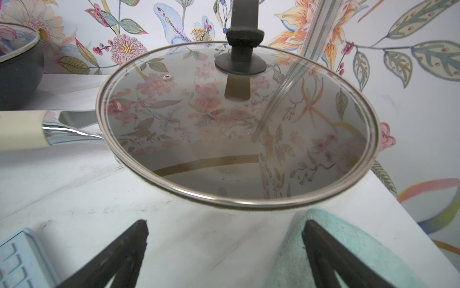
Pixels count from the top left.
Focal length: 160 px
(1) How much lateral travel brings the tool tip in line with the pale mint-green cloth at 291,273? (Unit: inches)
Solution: It comes to 2.3 in right.
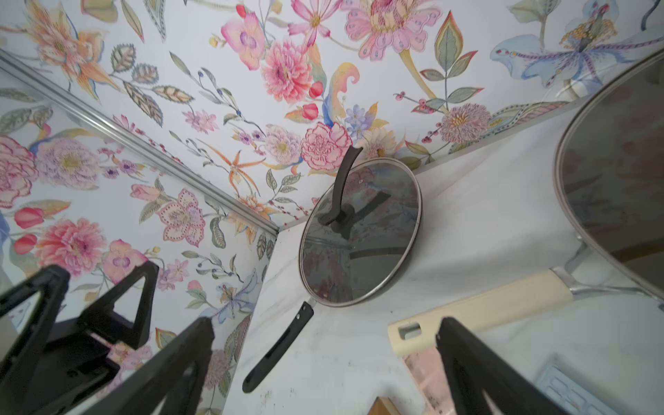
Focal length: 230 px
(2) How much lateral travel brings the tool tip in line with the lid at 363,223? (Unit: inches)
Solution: It comes to 2.9 in right.
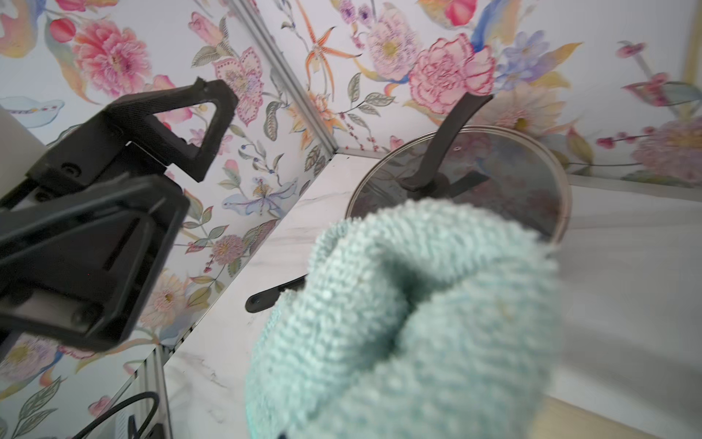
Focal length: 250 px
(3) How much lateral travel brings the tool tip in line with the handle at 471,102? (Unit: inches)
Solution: It comes to 6.6 in right.
